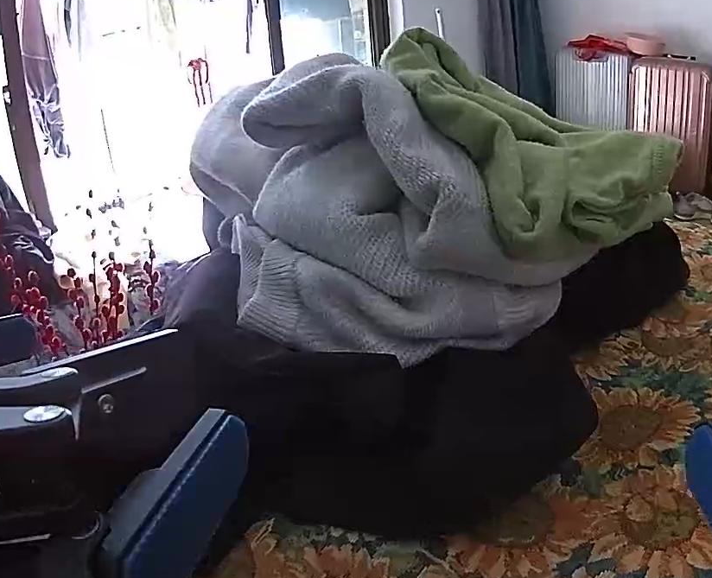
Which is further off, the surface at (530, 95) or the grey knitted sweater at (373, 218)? surface at (530, 95)
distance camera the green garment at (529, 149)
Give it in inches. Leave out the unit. 9.0
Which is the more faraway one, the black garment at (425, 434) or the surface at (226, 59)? surface at (226, 59)
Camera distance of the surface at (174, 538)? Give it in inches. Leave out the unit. 3.2
